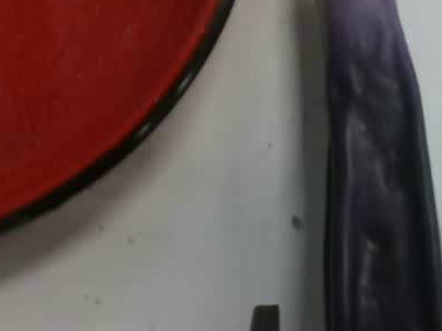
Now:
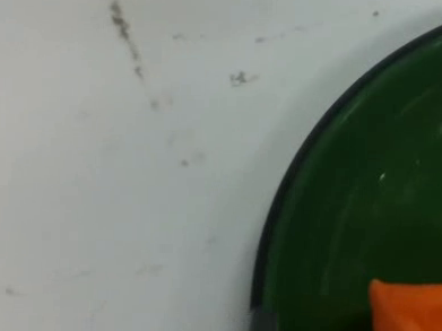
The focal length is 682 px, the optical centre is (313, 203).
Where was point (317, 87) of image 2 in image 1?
out of view
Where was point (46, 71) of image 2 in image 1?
out of view
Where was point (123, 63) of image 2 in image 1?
out of view
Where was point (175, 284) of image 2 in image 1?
out of view
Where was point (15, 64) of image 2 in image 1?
out of view
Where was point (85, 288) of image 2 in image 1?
out of view
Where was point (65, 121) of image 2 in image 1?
out of view
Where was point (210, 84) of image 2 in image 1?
out of view
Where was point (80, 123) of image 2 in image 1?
out of view
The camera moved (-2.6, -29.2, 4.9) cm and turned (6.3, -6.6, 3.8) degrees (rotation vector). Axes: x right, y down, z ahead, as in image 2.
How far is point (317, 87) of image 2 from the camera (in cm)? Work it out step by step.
Match in image 1: out of view, so can't triangulate
Depth ≈ 28.3 cm
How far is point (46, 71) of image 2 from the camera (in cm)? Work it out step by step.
Match in image 1: out of view, so can't triangulate
Depth ≈ 30.0 cm
